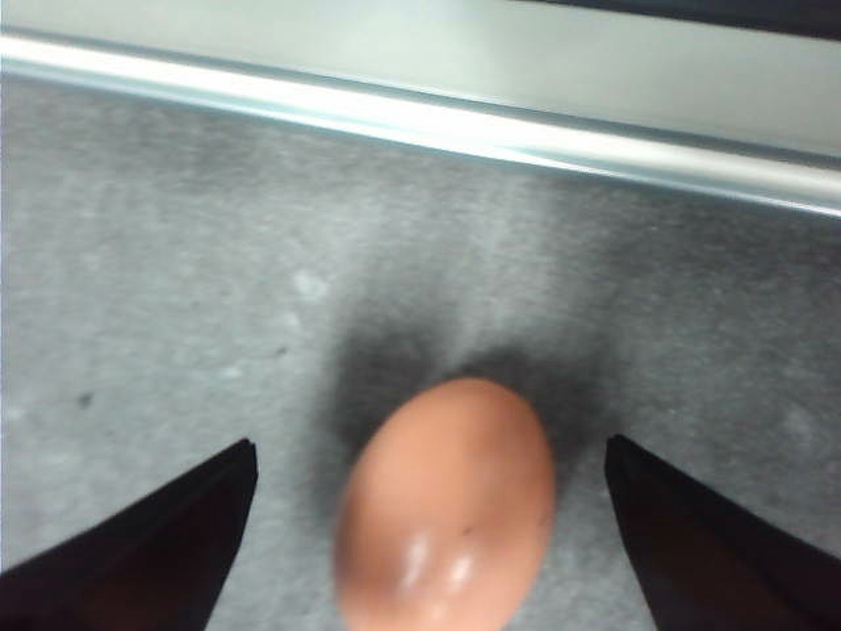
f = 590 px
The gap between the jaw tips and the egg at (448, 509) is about 14 millimetres.
